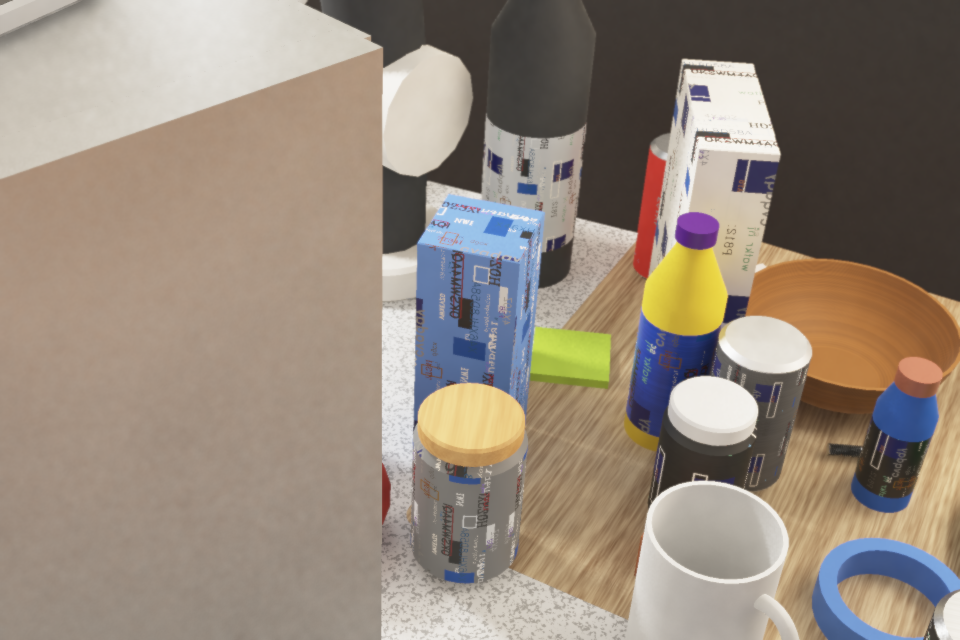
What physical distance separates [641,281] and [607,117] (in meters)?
0.420

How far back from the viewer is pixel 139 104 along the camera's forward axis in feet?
0.993

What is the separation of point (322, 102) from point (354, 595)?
20.4 cm

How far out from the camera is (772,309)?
1.069m

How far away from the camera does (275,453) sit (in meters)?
0.383

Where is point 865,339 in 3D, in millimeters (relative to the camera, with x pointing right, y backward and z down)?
(337, -1067, 17)

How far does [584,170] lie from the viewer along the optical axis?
1.558m

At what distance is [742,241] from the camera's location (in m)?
0.916

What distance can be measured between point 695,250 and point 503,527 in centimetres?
23.7

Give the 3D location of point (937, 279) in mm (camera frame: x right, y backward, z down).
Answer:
(544, -1452, -48)

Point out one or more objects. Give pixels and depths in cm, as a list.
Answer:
- jar [467, 482]: 77.0 cm

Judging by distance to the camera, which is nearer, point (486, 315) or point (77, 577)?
point (77, 577)

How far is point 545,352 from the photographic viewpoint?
3.392 feet

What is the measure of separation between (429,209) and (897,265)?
2.052ft

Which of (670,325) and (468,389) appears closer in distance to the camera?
(468,389)

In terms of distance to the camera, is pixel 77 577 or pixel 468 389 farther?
pixel 468 389

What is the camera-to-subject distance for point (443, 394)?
0.802 meters

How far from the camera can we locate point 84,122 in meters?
0.294
